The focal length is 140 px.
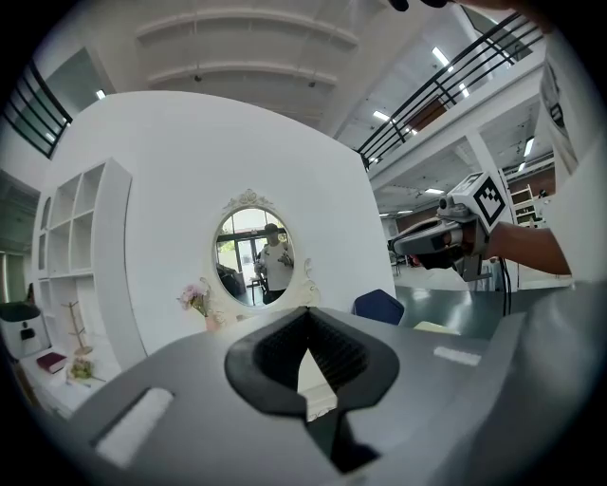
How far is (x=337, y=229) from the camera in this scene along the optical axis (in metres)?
0.975

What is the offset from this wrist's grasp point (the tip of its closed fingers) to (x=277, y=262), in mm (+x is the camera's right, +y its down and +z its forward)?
(-173, 70, 718)

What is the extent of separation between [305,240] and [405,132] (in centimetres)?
367.1

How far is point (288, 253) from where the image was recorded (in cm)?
84.9

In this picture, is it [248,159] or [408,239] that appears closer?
[408,239]

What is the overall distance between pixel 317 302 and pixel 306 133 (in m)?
1.303

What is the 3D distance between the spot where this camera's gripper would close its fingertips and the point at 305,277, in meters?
0.731

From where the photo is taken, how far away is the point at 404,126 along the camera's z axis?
2.189 m

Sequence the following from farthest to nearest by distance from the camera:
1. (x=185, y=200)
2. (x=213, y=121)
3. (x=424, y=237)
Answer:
(x=213, y=121), (x=185, y=200), (x=424, y=237)

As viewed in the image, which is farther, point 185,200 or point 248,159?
point 248,159

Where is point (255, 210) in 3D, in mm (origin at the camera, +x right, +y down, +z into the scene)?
(-298, -187, 818)

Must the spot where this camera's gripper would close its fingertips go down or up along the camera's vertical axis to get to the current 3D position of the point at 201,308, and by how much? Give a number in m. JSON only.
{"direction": "down", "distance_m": 0.262}

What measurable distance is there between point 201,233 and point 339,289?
89.0 centimetres

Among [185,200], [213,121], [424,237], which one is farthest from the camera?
[213,121]

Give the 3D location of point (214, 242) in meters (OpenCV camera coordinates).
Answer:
(-0.492, 0.006, 0.701)

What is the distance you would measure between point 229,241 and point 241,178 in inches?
15.06

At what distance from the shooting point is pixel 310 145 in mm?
1027

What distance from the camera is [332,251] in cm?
93.2

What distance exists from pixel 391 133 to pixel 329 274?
3.799m

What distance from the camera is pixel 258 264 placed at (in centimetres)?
79.8

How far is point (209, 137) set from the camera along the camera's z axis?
738 mm

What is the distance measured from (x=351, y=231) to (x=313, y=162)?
0.590 metres

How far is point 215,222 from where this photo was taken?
697mm

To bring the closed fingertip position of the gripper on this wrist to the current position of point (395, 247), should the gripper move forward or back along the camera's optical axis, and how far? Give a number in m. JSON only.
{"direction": "forward", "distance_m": 0.094}

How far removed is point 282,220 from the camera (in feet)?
2.702

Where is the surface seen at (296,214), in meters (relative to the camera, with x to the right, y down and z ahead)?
(-0.056, -0.165, 0.876)

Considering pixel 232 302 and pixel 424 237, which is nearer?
pixel 424 237
